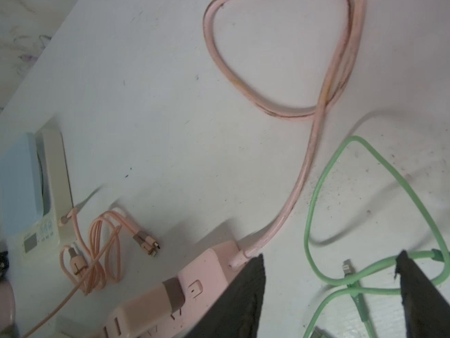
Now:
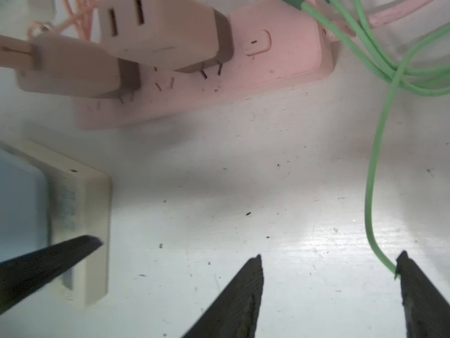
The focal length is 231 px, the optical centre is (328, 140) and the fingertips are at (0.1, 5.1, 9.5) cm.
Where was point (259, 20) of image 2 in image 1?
[193, 273]
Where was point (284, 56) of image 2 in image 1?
[210, 293]
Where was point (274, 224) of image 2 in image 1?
out of view
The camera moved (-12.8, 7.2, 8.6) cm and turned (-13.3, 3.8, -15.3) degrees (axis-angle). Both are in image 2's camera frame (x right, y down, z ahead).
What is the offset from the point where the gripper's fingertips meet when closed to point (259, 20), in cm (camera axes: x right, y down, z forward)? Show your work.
Match in image 1: (193, 273)
Lens distortion: small, but non-square pixels can throw off triangulation
Depth by eye ≈ 13.4 cm
Right of the camera ≈ -4.0 cm
Down from the camera ≈ -6.5 cm
From the fingertips = (right, down, depth) - fingertips = (-4.0, -6.5, 13.4) - (0.1, 5.1, 9.5) = (-4.1, -11.6, 3.9) cm
Between the fingers? no
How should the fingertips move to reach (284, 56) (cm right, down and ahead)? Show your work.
Match in image 1: (210, 293)
Lens distortion: small, but non-square pixels can throw off triangulation
Depth by eye ≈ 13.0 cm
Right of the camera ≈ -2.5 cm
Down from the camera ≈ -4.4 cm
From the fingertips = (right, down, depth) - fingertips = (-2.5, -4.4, 13.0) - (0.1, 5.1, 9.5) = (-2.6, -9.5, 3.5) cm
Between the fingers? no
